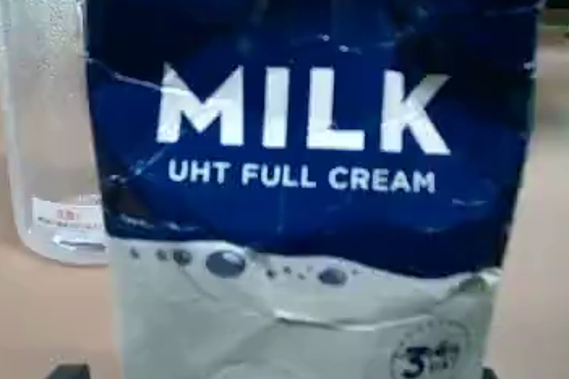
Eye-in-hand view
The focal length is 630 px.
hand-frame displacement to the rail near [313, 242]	No rail visible.
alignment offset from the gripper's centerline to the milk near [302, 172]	Right by 0.8 centimeters, up by 5.8 centimeters.
